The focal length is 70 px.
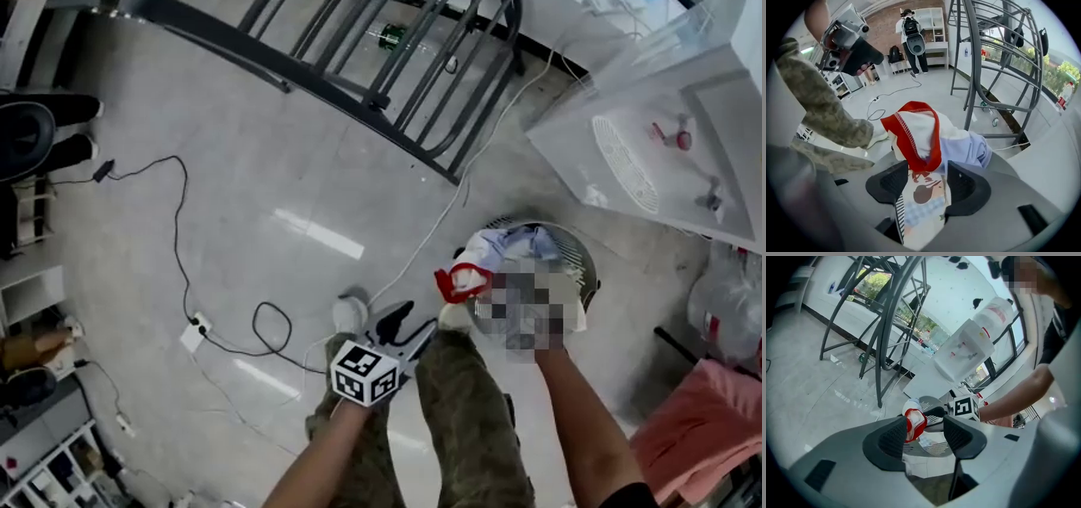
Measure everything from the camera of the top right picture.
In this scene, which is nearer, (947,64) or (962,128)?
(962,128)

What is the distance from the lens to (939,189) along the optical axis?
10.84 inches

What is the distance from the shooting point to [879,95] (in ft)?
3.597

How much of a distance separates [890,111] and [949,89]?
0.801m

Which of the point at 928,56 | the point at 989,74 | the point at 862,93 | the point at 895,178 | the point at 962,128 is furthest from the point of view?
the point at 928,56

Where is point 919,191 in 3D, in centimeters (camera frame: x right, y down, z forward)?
(-3.9, 30.3, 27.4)

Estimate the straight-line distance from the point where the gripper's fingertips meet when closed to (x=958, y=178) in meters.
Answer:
0.057

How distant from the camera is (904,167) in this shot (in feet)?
0.267

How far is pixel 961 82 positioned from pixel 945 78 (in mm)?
359

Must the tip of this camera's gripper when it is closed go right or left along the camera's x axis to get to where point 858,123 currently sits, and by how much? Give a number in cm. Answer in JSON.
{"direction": "left", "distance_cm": 39.4}

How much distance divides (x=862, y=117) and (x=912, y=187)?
3.063 ft

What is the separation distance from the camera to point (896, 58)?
5.512 feet

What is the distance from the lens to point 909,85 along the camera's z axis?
1.175 metres

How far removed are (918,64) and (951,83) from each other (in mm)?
1722

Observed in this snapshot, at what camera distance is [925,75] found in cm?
148.2

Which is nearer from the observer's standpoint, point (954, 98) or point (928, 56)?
point (954, 98)

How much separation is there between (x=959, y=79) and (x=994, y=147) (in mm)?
1254

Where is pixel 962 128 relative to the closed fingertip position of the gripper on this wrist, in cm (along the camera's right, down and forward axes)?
(26.1, -2.8, 40.8)

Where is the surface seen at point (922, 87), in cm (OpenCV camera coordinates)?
(-8.4, -57.7, 106.1)

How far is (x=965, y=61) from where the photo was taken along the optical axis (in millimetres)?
1062

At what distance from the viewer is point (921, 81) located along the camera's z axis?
1243 mm

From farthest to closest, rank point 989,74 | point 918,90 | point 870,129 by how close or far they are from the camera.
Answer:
point 918,90 → point 989,74 → point 870,129

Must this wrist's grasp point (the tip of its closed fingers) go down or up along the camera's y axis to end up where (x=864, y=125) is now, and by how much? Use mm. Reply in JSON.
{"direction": "up", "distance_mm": 53}

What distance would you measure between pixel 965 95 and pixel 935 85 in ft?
1.574

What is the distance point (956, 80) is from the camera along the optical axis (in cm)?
116.4

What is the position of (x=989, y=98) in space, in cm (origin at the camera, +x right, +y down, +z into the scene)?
(70.7, -31.2, 68.6)
